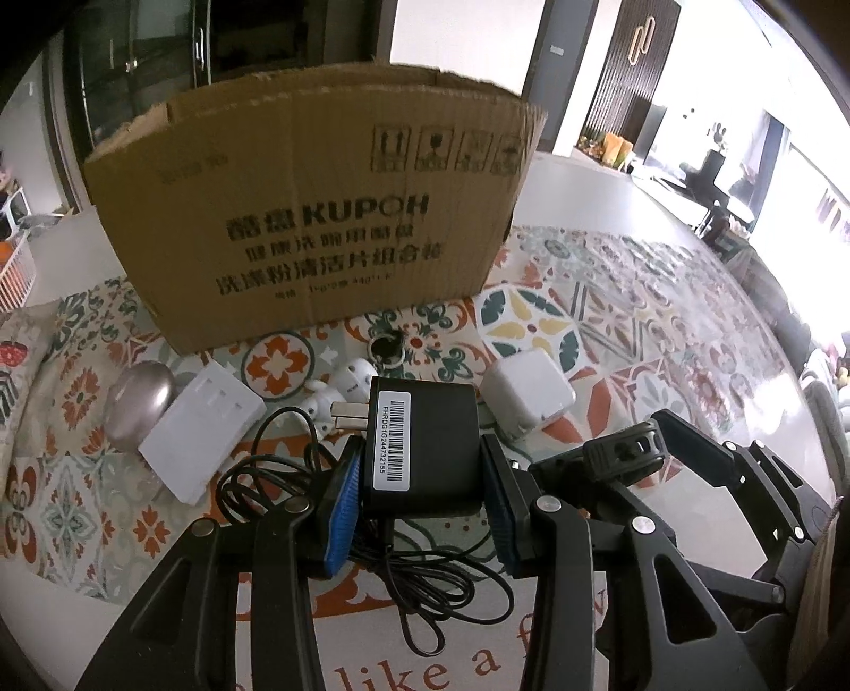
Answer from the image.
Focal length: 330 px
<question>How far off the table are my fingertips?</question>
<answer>4.3 centimeters</answer>
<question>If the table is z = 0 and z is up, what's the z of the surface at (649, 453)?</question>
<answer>7.9 centimeters</answer>
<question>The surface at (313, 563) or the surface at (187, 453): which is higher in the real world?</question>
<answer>The surface at (313, 563)</answer>
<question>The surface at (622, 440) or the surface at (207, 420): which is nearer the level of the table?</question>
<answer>The surface at (207, 420)</answer>
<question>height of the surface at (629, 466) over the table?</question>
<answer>7.9 centimeters</answer>
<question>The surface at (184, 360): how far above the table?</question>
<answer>0.0 centimeters</answer>
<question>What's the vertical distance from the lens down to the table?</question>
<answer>16.9 centimeters</answer>
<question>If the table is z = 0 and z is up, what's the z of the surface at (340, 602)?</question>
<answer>0.0 centimeters</answer>
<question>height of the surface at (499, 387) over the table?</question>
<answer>2.5 centimeters</answer>
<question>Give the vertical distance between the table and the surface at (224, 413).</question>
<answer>1.6 centimeters</answer>
